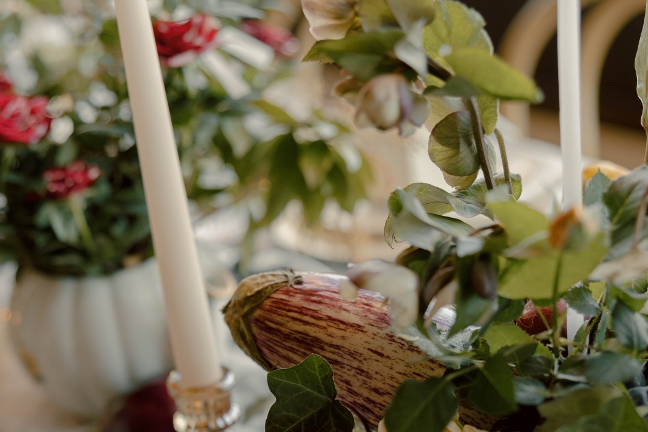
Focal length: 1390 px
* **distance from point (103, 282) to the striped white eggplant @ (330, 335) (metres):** 0.32
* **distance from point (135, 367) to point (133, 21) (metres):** 0.35
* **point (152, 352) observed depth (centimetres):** 105
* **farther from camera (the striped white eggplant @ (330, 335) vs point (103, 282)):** point (103, 282)
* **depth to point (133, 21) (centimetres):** 76
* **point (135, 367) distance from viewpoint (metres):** 1.05
